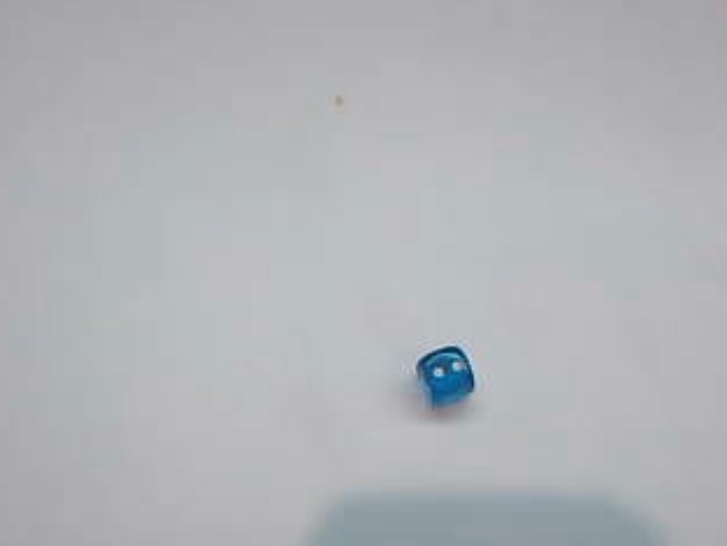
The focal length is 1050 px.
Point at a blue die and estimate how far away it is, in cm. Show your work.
Location: (444, 372)
Edges: (437, 349), (455, 402)
Size in the image = sqrt((455 - 437)^2 + (402 - 349)^2) = 56 px
Actual size ≈ 1.4 cm
Depth = focal length * actual size / size in the image = 1050 * 1.4 / 56 = 26.2 cm
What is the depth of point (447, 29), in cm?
30.6
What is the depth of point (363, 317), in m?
0.27
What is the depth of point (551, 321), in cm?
27.7
